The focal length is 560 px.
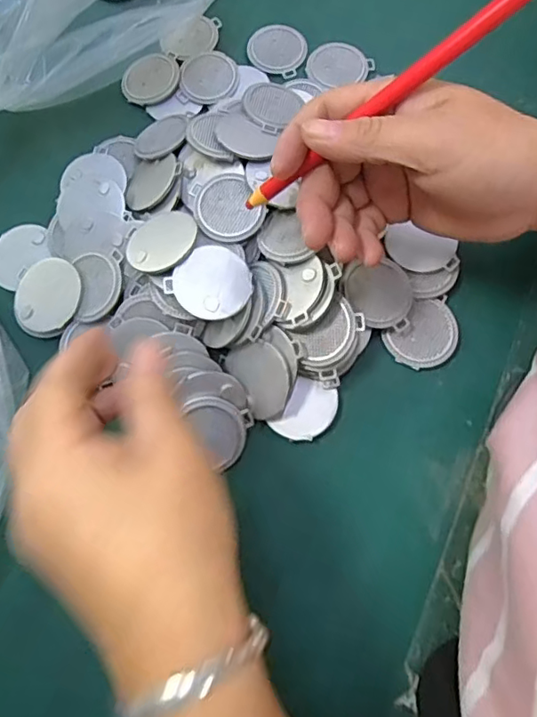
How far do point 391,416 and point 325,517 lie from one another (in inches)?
2.34

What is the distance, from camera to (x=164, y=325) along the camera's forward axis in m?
0.30

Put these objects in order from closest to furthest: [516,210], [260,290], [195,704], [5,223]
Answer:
1. [195,704]
2. [516,210]
3. [260,290]
4. [5,223]

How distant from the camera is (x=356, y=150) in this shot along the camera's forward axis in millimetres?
223

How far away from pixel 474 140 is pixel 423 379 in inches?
5.65

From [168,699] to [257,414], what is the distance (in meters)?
0.14

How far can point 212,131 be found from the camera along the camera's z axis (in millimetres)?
307

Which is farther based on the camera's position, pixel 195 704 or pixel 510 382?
pixel 510 382

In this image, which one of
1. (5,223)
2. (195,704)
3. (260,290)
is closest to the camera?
(195,704)

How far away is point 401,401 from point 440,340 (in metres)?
0.04

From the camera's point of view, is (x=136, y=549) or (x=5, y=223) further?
(x=5, y=223)

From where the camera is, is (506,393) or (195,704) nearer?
(195,704)

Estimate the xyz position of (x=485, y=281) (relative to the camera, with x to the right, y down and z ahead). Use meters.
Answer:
(0.124, -0.048, 0.329)

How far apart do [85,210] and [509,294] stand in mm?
249

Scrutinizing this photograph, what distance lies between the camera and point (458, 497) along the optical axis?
318 millimetres

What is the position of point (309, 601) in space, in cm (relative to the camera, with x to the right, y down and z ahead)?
(1.8, 10.5, 30.9)

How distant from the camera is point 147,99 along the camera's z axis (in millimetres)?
340

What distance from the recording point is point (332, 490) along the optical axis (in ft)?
1.04

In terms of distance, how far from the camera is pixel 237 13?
35.7cm

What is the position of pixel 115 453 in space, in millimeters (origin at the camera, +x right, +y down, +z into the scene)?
(-54, 29, 213)

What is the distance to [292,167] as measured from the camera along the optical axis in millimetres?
242

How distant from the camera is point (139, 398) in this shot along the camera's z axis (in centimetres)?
23.4

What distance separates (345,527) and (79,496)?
0.15m
